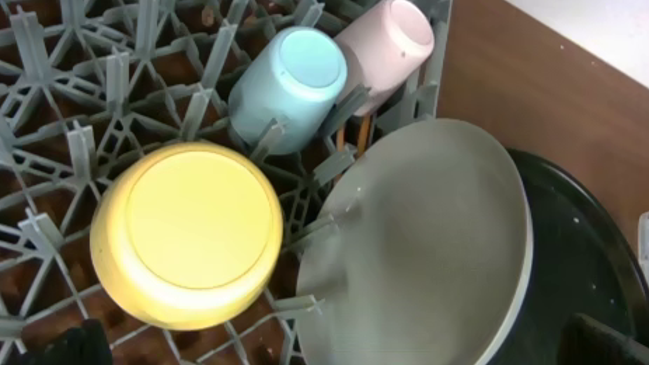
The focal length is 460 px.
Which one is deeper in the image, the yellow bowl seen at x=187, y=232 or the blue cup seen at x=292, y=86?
Looks like the blue cup.
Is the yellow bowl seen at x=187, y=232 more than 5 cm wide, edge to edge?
Yes.
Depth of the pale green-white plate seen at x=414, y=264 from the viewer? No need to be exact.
It's about 29 cm away.
